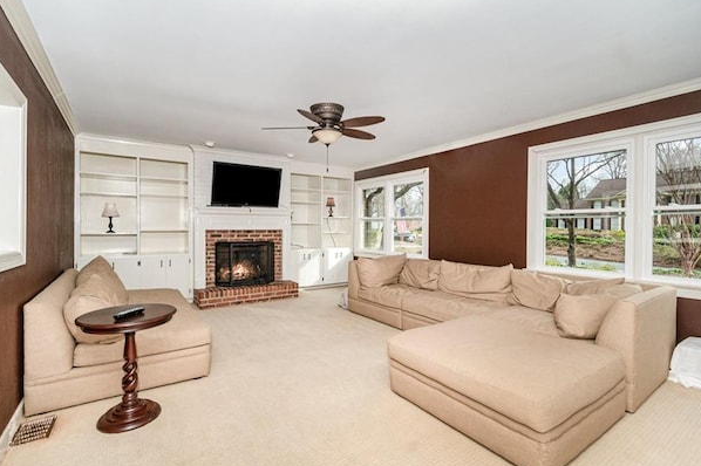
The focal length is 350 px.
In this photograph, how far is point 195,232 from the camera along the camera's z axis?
19.2ft

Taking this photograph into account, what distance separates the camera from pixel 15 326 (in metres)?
2.25

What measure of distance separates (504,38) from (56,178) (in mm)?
4290

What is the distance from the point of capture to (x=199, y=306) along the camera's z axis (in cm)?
551

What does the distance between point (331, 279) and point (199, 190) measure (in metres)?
3.16

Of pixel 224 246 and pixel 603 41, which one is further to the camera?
pixel 224 246

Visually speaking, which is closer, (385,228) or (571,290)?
(571,290)

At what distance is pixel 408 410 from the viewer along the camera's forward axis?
7.96 ft

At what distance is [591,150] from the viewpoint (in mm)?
3802

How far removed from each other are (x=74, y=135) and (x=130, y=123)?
44.0 inches

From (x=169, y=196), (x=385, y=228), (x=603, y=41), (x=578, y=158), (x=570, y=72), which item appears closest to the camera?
(x=603, y=41)

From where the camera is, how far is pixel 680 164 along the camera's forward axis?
3240mm

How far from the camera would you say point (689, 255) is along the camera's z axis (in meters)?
3.21

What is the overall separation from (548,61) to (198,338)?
3631mm

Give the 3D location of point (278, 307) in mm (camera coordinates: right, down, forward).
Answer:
(-1156, 1193, 5551)

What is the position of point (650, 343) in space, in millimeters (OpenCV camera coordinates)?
(2235, 826, 2563)

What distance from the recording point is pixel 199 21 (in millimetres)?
2221

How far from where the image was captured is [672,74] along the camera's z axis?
2.91 m

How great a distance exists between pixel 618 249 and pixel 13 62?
532cm

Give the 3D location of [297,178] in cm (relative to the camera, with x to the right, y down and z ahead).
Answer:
(-115, -118, 747)

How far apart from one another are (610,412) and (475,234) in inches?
119

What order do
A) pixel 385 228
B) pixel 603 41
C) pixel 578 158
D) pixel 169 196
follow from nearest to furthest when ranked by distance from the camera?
pixel 603 41, pixel 578 158, pixel 169 196, pixel 385 228

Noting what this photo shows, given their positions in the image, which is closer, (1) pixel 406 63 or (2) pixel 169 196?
(1) pixel 406 63
